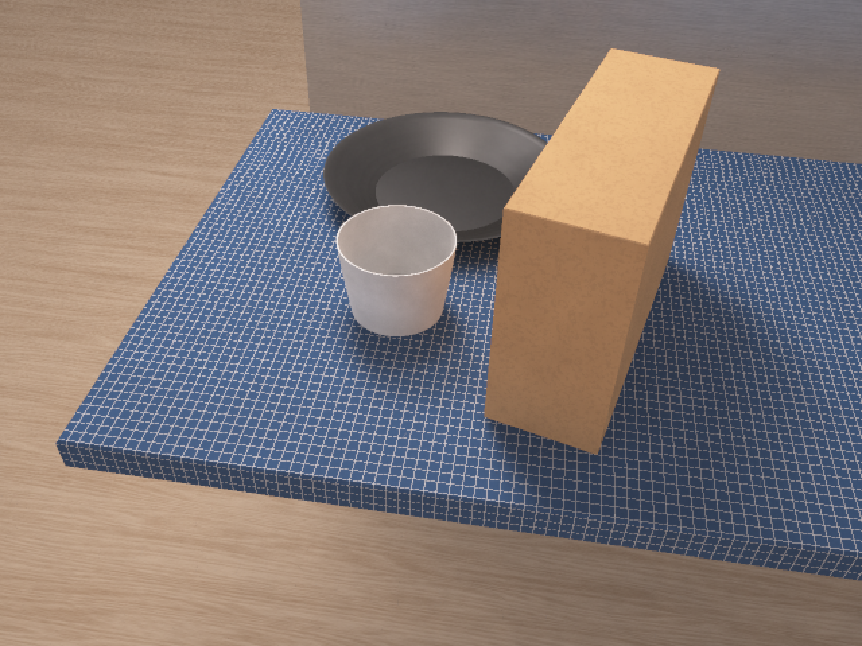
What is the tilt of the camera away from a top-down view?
48 deg

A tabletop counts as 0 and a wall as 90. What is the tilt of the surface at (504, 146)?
27 deg

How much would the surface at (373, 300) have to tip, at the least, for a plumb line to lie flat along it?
7 deg

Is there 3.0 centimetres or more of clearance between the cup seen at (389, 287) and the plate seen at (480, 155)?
no

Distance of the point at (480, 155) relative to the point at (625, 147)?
36.0 centimetres

